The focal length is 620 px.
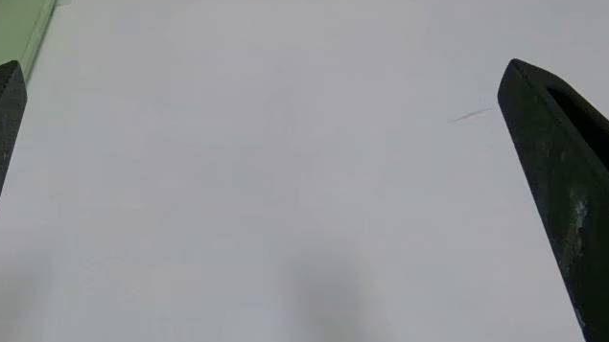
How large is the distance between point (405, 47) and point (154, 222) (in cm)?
15.5

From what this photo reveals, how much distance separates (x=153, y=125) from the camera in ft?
0.84

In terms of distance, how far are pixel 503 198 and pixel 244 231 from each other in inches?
3.84

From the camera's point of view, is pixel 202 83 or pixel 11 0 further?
pixel 11 0

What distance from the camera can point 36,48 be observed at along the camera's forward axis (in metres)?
0.28

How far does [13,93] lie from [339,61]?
0.21 meters

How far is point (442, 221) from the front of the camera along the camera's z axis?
0.24 metres

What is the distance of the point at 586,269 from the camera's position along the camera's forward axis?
9.8 centimetres

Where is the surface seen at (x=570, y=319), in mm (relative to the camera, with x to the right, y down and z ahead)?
(81, 46, 214)

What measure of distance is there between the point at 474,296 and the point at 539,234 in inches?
1.53

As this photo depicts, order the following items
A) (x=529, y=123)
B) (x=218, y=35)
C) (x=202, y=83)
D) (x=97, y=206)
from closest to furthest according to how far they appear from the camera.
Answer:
(x=529, y=123) → (x=97, y=206) → (x=202, y=83) → (x=218, y=35)

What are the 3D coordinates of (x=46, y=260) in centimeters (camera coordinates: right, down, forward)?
(-8.9, 3.1, 20.8)

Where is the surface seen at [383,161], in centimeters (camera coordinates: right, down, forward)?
(3.0, -0.4, 25.5)

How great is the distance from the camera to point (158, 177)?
23.8cm

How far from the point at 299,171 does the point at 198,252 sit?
2.13 inches

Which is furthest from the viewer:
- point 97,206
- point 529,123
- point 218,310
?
point 97,206

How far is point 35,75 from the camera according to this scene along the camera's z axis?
27.3 cm

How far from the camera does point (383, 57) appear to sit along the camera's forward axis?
302 mm

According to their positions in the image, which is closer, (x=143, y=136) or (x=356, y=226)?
(x=356, y=226)

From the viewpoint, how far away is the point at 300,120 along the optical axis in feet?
0.88

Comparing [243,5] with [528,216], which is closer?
[528,216]

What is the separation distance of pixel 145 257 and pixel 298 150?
77mm

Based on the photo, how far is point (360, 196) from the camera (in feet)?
0.79
